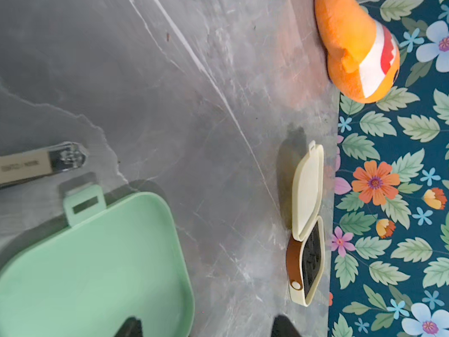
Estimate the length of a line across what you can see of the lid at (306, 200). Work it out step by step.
True span ≈ 12.1 cm
Opposite edges: (305, 238), (309, 144)
Span in pixels = √((309 - 305)² + (238 - 144)²) = 94 px
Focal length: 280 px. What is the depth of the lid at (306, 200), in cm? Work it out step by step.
Depth = focal length · true span / span in pixels = 280 · 12.1 / 94 = 36.0 cm
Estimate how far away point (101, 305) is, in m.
0.161
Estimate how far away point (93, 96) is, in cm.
15.2
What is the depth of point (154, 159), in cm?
18.8
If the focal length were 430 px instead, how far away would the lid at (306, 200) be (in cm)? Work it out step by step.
Depth = focal length · true span / span in pixels = 430 · 12.1 / 94 = 55.4 cm
